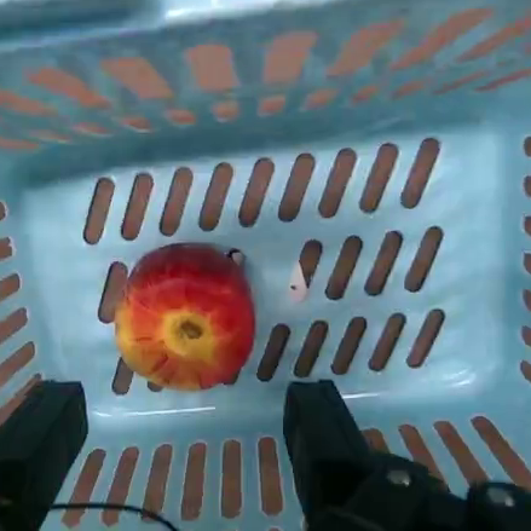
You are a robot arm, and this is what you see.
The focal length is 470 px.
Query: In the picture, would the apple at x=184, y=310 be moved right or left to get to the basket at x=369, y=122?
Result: right
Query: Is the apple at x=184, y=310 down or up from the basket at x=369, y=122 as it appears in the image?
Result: down
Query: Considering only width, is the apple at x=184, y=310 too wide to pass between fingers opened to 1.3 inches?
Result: yes
